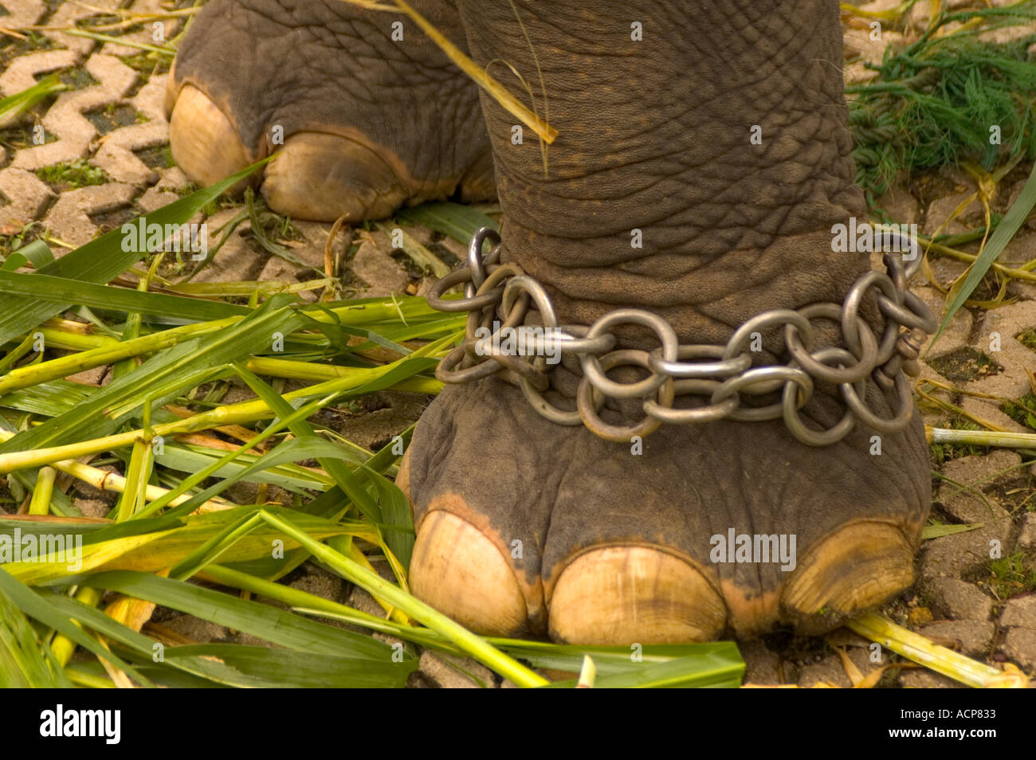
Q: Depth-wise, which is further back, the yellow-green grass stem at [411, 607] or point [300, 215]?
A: point [300, 215]
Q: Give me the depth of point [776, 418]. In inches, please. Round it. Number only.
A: 43
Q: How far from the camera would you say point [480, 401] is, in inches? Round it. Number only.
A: 45
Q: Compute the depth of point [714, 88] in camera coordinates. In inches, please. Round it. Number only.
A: 42
